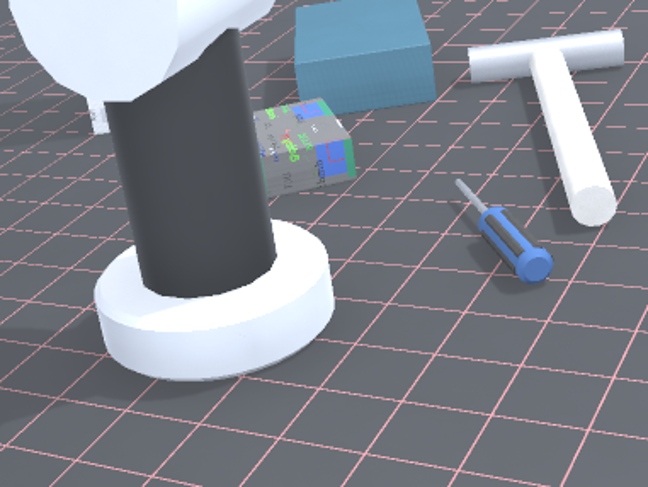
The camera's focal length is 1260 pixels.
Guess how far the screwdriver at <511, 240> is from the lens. Approximately 26.6 inches
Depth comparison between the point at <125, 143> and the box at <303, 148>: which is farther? The box at <303, 148>
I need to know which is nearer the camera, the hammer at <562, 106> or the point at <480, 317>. The point at <480, 317>
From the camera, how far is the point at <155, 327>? Approximately 24.1 inches
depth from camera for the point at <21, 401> Approximately 24.8 inches
